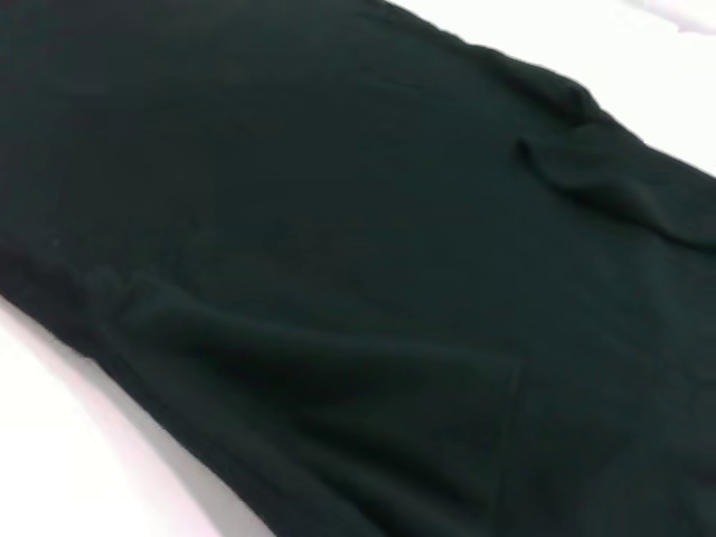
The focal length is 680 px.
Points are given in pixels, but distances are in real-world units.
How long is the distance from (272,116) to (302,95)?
0.142ft

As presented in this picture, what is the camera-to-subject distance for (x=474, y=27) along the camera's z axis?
0.737m

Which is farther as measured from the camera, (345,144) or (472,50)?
(472,50)

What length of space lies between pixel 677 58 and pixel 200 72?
551 mm

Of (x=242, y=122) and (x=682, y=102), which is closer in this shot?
(x=242, y=122)

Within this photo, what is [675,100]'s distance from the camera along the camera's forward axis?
66.3cm

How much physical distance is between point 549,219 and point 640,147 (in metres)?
0.130

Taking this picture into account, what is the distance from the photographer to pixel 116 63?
0.511 metres

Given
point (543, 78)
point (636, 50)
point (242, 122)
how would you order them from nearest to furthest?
point (242, 122), point (543, 78), point (636, 50)

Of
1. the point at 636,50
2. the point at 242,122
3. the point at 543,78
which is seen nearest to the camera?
the point at 242,122

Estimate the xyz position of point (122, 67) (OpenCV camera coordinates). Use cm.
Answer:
(-16.8, -15.1, 50.6)

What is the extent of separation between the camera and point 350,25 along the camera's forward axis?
66.4 cm

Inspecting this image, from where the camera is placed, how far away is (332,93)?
0.540 m

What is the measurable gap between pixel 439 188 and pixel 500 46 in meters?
0.302

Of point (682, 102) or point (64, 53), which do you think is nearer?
point (64, 53)

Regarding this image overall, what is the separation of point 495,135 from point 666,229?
14.5 cm

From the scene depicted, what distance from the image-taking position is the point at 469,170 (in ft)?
1.632

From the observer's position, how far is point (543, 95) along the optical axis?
1.940ft

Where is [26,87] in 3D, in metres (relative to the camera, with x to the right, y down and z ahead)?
(-0.220, -0.126, 0.468)

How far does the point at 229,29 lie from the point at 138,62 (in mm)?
105

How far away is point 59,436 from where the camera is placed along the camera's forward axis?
11.61 inches

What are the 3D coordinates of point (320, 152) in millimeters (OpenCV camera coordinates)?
(-21, -84, 478)

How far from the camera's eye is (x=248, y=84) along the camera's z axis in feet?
1.717
